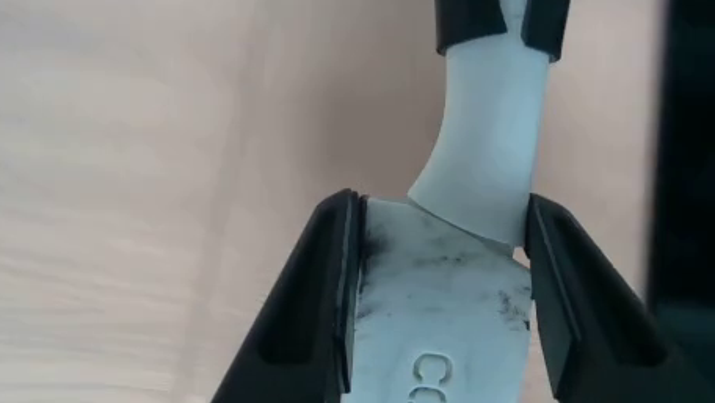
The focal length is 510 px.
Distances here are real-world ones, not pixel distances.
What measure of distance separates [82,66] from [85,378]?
0.17 meters

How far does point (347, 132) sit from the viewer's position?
275 mm

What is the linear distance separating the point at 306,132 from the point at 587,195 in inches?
5.93

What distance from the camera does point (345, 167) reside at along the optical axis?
0.27 metres

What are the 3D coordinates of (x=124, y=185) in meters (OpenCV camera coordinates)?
(-0.119, -0.008, 0.277)

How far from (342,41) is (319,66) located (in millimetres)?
20

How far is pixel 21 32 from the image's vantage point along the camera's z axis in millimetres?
306

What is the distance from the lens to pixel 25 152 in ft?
0.94

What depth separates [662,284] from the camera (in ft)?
0.79

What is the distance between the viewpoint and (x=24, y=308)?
0.26m

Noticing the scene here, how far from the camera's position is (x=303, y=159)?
0.27 m

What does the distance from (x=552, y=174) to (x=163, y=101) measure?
0.692ft

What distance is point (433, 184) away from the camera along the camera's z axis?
13.4cm

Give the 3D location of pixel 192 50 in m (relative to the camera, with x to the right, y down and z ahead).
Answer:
(-0.090, -0.083, 0.295)
